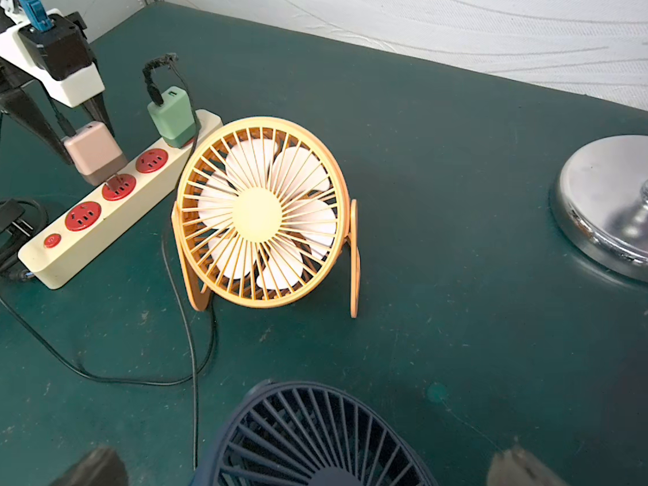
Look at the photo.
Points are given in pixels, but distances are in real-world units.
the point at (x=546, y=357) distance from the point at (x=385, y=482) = 175 mm
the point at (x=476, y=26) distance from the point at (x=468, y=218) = 254 mm
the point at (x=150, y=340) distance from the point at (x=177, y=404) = 64 mm
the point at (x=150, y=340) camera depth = 329 mm
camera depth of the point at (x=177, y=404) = 295 mm
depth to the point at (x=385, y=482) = 200 mm
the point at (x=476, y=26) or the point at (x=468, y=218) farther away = the point at (x=476, y=26)
